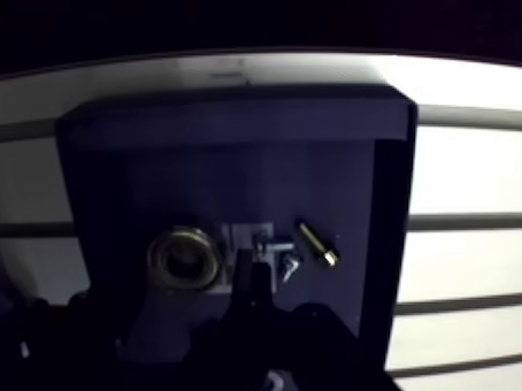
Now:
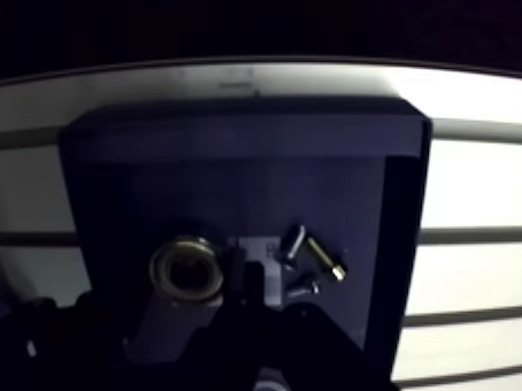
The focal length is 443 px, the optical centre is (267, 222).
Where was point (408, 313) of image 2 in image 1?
[400, 301]
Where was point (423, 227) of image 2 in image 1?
[413, 213]
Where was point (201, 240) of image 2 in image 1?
[198, 231]
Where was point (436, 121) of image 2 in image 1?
[423, 106]
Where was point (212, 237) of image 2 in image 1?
[208, 228]
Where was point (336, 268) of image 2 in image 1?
[328, 254]
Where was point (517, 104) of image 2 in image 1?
[506, 90]
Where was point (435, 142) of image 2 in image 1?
[423, 127]
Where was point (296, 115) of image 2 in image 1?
[284, 101]
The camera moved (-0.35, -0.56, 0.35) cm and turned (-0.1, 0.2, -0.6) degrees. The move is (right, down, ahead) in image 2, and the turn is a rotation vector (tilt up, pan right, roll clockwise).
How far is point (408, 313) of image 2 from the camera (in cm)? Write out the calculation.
Same point in image 1: (400, 301)
Lens distortion: too large to triangulate
Depth by eye ≈ 20.9 cm
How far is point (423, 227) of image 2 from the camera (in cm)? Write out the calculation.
Same point in image 1: (413, 213)
Lens distortion: too large to triangulate
Depth by eye ≈ 18.7 cm
